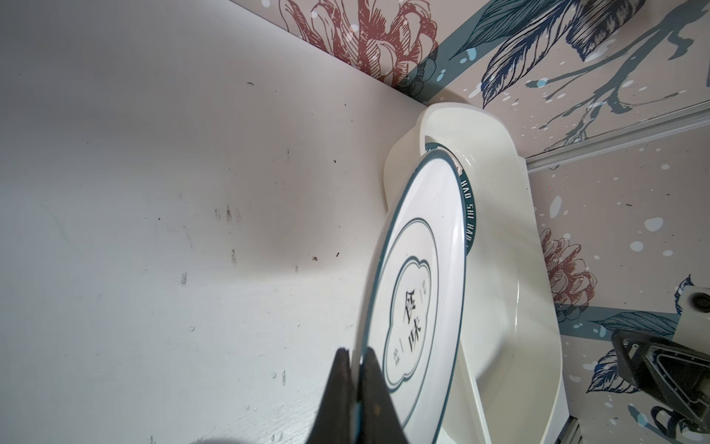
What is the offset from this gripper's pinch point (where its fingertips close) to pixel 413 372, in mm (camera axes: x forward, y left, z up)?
(60, -38, -39)

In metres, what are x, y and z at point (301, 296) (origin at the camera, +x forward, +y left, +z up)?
(0.260, 0.054, -0.078)

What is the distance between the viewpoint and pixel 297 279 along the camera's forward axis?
26.1 centimetres

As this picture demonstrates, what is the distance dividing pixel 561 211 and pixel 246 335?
0.93 metres

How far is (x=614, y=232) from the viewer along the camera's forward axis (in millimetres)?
676

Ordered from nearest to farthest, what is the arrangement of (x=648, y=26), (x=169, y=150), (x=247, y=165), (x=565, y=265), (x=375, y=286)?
(x=375, y=286) → (x=169, y=150) → (x=247, y=165) → (x=648, y=26) → (x=565, y=265)

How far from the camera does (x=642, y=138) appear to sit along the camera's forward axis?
64.5 centimetres

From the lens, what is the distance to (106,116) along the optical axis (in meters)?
0.19

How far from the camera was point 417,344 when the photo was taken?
0.517ft

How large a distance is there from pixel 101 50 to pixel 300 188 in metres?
0.19

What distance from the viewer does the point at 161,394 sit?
182 mm

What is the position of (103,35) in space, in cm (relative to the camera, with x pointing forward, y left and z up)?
(19.6, 19.6, 13.3)

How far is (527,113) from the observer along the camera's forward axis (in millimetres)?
576

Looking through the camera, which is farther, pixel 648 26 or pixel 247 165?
pixel 648 26

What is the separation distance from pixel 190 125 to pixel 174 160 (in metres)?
0.04

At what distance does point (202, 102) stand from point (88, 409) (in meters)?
0.23

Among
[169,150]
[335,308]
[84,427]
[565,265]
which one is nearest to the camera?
[84,427]

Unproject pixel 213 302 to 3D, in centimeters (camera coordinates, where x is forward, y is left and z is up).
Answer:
(21.2, 11.8, -6.8)

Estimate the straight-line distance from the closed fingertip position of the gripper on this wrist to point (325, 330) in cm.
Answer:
19.1

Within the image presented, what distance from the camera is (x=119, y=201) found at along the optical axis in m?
0.19

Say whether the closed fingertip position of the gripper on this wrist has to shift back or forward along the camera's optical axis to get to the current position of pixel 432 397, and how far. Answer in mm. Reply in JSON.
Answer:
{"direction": "forward", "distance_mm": 87}

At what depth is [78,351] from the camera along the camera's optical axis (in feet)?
0.53

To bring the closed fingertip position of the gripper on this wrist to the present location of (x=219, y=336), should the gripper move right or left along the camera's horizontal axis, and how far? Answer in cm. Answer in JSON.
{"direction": "left", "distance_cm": 11.2}

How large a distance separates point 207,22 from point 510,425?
0.65 m

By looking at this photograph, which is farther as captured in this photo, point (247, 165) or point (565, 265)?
point (565, 265)

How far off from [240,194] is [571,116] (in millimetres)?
761

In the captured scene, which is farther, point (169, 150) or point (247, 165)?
point (247, 165)
